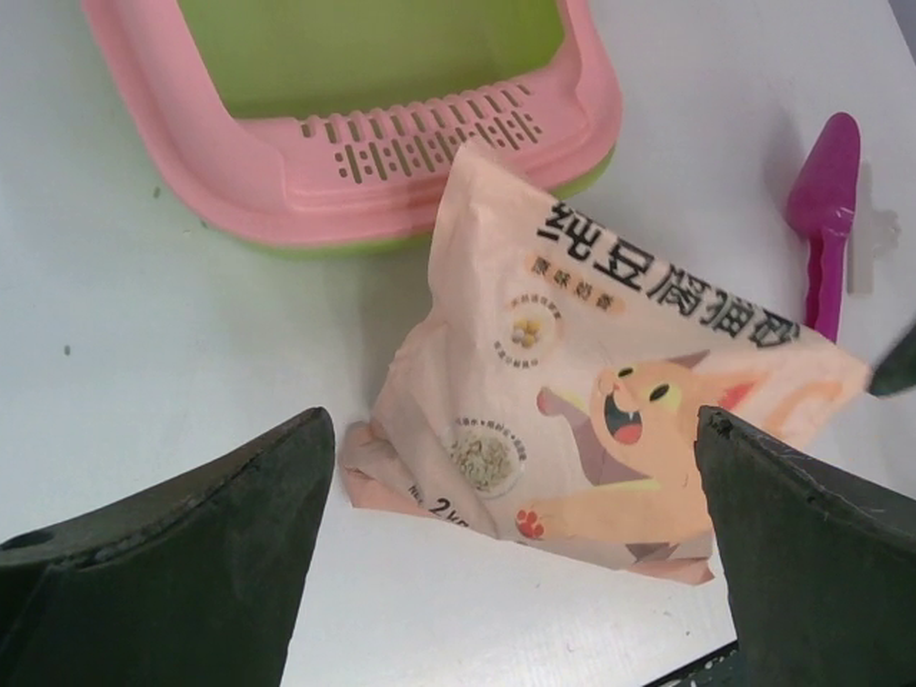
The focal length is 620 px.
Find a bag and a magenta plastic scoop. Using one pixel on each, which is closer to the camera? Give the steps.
Bag: at (577, 344), depth ≈ 30.0 cm
Magenta plastic scoop: at (822, 196), depth ≈ 52.2 cm
Depths: 30.0 < 52.2
Answer: bag
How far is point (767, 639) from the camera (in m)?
0.106
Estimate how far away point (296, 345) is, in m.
0.375
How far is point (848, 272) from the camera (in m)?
0.569
